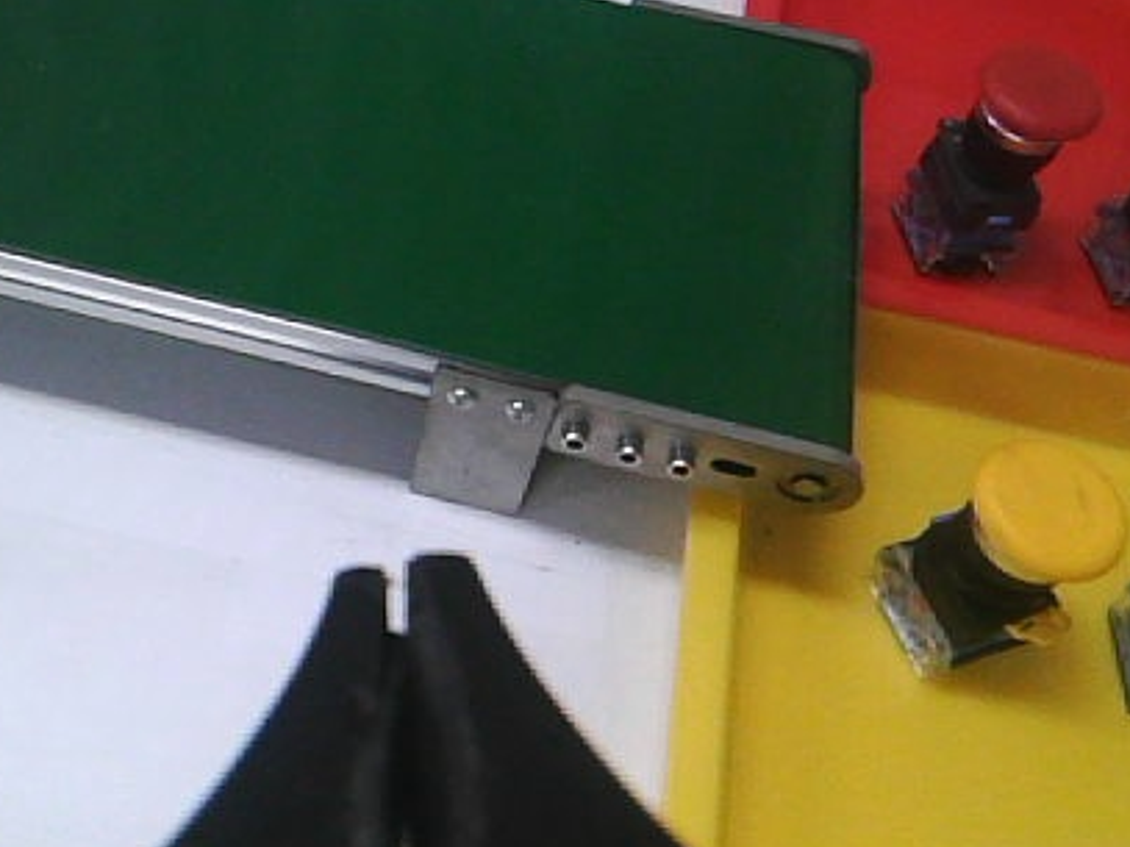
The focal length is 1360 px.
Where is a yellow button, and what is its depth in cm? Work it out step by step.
Position in the image: (1048, 506)
Edge pixels: (975, 510), (1123, 510)
Apparent size = 1123 - 975 = 148 px
Real size ≈ 3.6 cm
Depth = focal length * real size / apparent size = 1360 * 3.6 / 148 = 33.1 cm
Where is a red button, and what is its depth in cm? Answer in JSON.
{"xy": [1042, 93], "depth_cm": 42.0}
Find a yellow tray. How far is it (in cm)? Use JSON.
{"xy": [973, 828], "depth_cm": 36.4}
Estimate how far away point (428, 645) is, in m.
0.096
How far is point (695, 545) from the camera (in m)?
0.376
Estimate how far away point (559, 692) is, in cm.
37.8
